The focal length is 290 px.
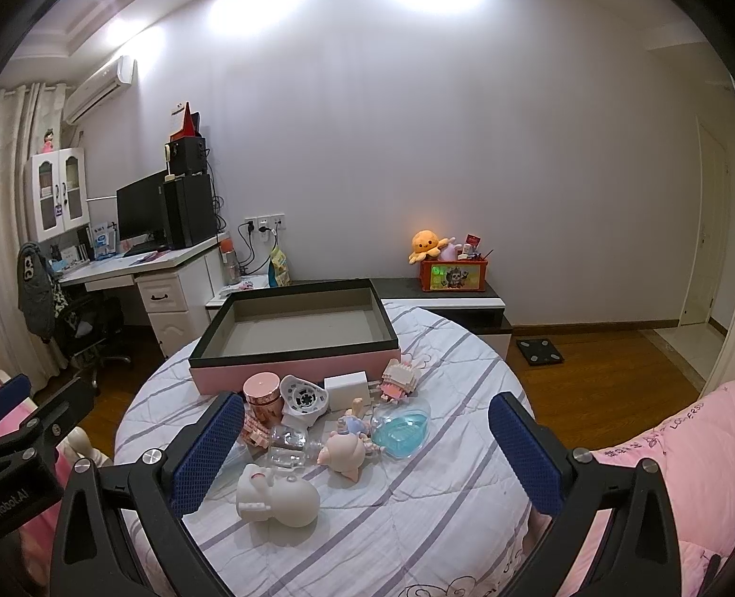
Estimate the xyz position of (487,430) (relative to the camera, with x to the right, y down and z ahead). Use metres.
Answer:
(0.131, 0.142, 0.276)

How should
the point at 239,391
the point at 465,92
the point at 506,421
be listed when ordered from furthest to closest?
the point at 465,92
the point at 239,391
the point at 506,421

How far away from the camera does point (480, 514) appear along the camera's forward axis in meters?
0.185

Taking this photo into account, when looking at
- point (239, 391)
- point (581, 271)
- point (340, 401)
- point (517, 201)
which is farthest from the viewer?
point (581, 271)

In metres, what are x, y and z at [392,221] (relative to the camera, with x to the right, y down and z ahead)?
(0.132, -0.412, 1.521)

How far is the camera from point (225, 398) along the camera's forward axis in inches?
3.69

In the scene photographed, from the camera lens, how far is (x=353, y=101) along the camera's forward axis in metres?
1.270

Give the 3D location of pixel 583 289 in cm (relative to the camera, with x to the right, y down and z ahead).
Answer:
(145.6, -7.9, 158.2)

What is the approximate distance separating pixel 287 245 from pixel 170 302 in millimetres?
719

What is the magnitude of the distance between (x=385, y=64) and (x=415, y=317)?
4.686 feet

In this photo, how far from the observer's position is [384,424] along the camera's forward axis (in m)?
0.300

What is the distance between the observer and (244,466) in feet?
0.800

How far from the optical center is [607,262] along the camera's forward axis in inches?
58.55

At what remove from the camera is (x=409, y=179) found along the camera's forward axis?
1.429 m

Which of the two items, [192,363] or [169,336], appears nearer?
[192,363]

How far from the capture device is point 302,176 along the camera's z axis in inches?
56.75

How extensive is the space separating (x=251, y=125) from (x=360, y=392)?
5.232 feet

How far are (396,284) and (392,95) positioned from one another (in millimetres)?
1021

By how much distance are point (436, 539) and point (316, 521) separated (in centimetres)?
10.3

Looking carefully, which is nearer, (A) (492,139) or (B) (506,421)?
(B) (506,421)

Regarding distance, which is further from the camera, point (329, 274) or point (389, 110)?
point (329, 274)

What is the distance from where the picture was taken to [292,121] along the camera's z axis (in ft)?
4.326

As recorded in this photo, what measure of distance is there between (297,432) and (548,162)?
1.778 metres
